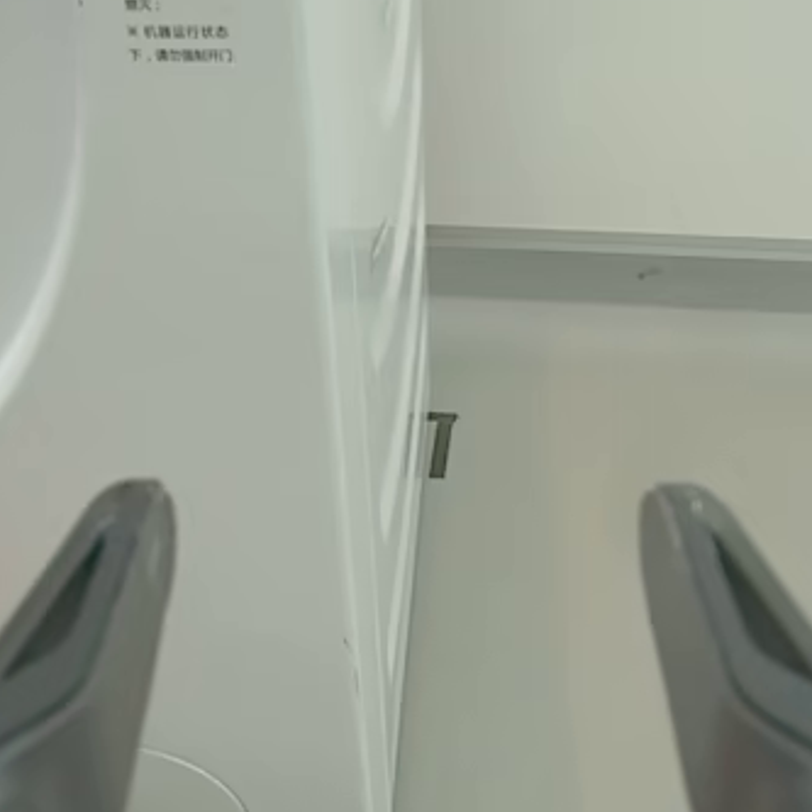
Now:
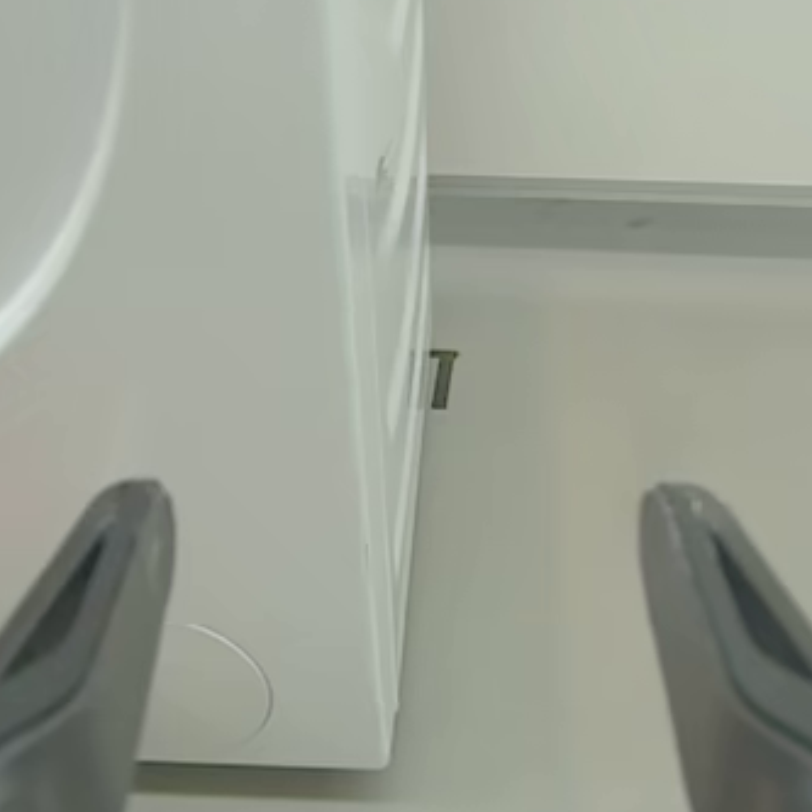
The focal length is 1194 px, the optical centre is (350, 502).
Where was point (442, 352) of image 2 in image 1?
[440, 415]
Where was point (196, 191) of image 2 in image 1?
[165, 302]
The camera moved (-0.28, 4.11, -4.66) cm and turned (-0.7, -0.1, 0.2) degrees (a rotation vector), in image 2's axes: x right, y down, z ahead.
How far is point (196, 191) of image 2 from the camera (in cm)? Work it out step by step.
In image 1: (165, 302)
Lens distortion: small
With the camera's turn undone = (165, 302) rotated by (0.7, 0.1, -0.2) degrees = (166, 288)
Disparity in y = 288 − 191 = 97 px
Pixels from centre = 288 − 502 = -214 px
Depth = (focal length × move down − pixels from centre × move ahead) / disparity = (1194 × 4.11 − (-214) × (-4.66)) / 97 = (4907.34 − 997.24) / 97 = 3910.1 / 97 = 40.3 cm
